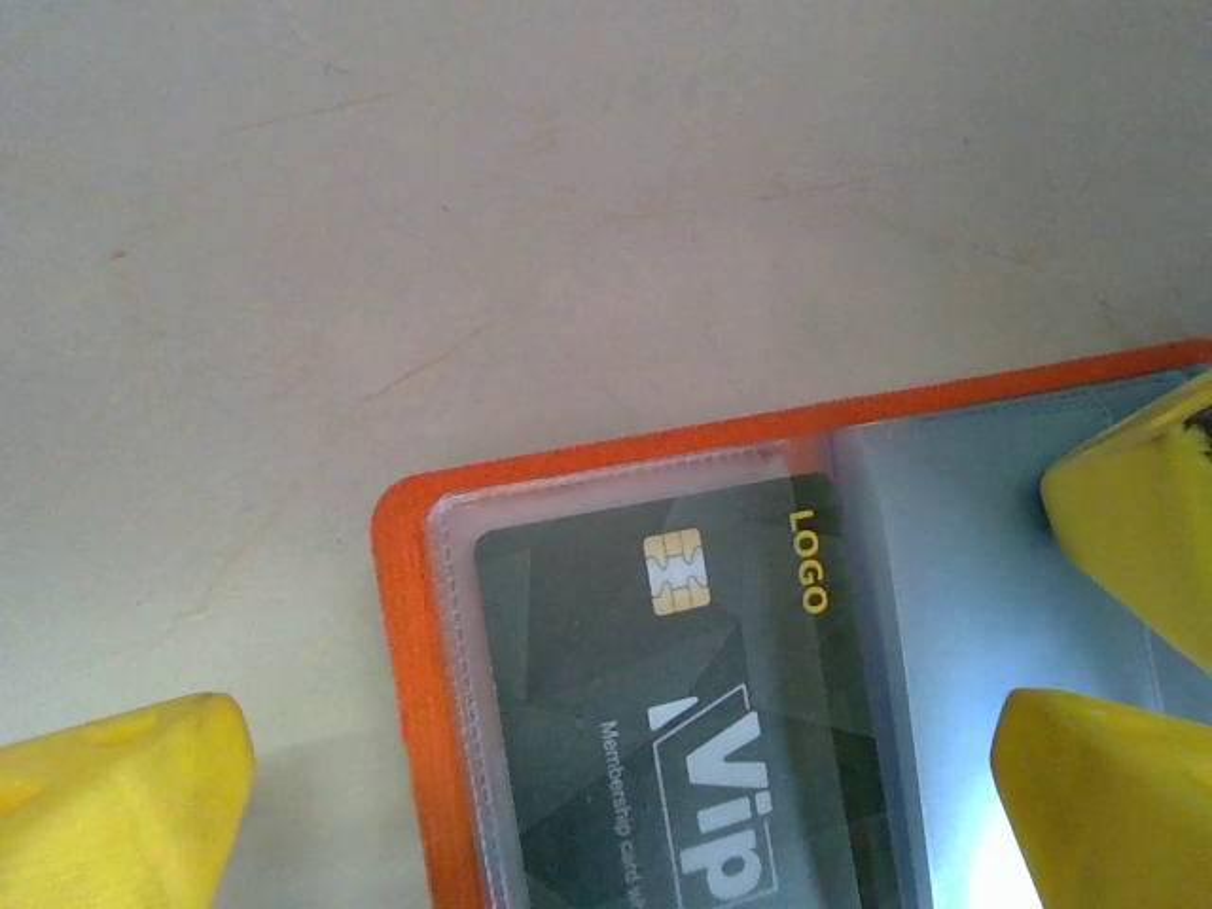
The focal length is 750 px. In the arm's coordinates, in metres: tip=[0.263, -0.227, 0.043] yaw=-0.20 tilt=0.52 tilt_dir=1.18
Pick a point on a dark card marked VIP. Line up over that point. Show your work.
Dark card marked VIP: at (703, 756)
Spot straight below the gripper: (607, 696)
Error right in the picture ~ 0.014 m
Error up in the picture ~ -0.009 m
Picture right, in the arm's axes = (cos(yaw), sin(yaw)) = (cos(-0.20), sin(-0.20)) = (0.980, -0.199)
Picture up, in the arm's axes = (-sin(yaw), cos(yaw)) = (0.199, 0.980)
Move = error right * picture right + error up * picture up = 0.014 * (0.980, -0.199) + (-0.009) * (0.199, 0.980) = (0.012, -0.012) m
New position = tip + move = (0.263, -0.227) + (0.012, -0.012) = (0.275, -0.239) m
Length of the move = sqrt(0.012**2 + (-0.012)**2) = 0.017 m
Already lined up (within 0.02 m)? 0.017 < 0.02, so yes
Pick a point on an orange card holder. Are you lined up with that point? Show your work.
Orange card holder: at (402, 625)
Spot straight below the gripper: (607, 696)
Error right in the picture ~ -0.031 m
Error up in the picture ~ 0.011 m
Picture right, in the arm's axes = (cos(yaw), sin(yaw)) = (cos(-0.20), sin(-0.20)) = (0.980, -0.199)
Picture up, in the arm's axes = (-sin(yaw), cos(yaw)) = (0.199, 0.980)
Move = error right * picture right + error up * picture up = -0.031 * (0.980, -0.199) + 0.011 * (0.199, 0.980) = (-0.028, 0.017) m
New position = tip + move = (0.263, -0.227) + (-0.028, 0.017) = (0.235, -0.210) m
Length of the move = sqrt((-0.028)**2 + 0.017**2) = 0.033 m
Lined up (within 0.02 m)? 0.033 >= 0.02, so no
